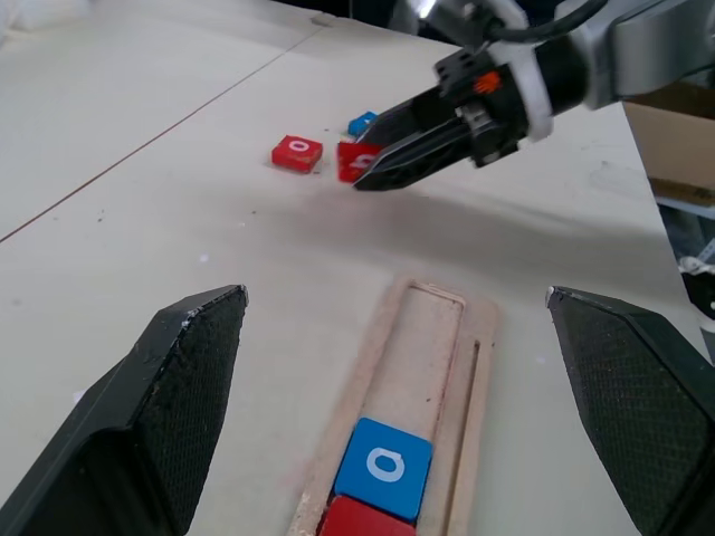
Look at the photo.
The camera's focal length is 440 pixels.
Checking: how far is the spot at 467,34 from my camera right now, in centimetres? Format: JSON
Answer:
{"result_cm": 21.9}
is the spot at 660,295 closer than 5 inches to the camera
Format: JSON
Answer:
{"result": false}
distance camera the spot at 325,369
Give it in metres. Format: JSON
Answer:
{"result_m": 0.191}
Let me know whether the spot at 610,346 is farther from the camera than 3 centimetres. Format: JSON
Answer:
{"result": true}
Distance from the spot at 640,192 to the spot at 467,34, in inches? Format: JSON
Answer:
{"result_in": 9.4}
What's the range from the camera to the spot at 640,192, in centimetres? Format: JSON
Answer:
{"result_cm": 36.4}
